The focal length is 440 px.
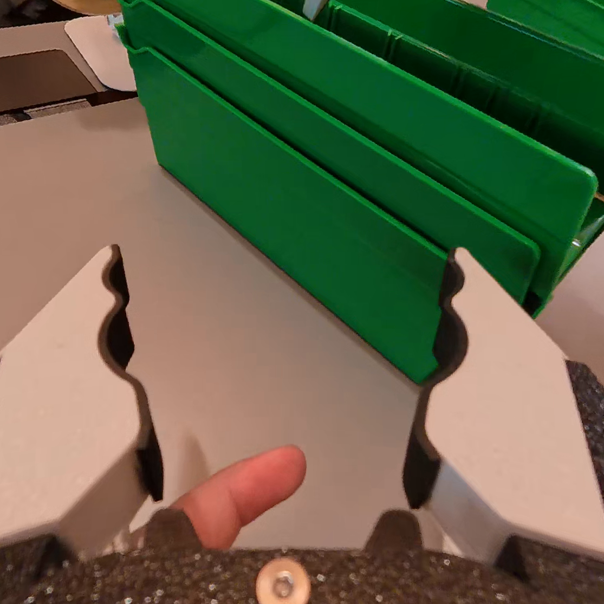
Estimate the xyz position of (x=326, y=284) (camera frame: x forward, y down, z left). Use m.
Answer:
(0.262, -0.012, -0.014)

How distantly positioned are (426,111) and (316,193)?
7.2 cm

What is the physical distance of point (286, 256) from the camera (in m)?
0.277

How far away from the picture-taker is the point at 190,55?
23.2cm

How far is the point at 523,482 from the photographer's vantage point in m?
0.068

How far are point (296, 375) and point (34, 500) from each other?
19.6 cm

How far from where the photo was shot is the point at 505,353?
0.298 ft

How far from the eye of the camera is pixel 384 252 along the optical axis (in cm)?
20.7

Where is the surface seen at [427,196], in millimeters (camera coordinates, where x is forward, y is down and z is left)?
(174, -43, -50)

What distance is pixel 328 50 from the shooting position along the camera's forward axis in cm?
17.4

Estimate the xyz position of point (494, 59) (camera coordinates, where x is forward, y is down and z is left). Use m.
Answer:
(0.219, -0.123, -0.096)

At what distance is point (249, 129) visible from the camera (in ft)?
0.739

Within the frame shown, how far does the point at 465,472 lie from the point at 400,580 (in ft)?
0.072

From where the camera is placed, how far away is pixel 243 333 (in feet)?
0.871

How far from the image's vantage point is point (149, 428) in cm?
7.3
